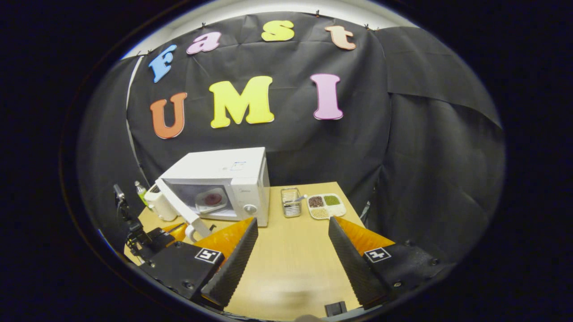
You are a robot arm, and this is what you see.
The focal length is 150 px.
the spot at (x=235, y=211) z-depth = 452 millimeters
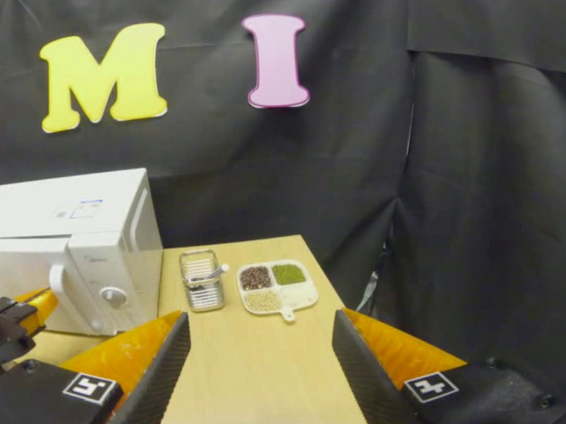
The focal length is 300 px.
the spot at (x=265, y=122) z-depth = 739 millimeters
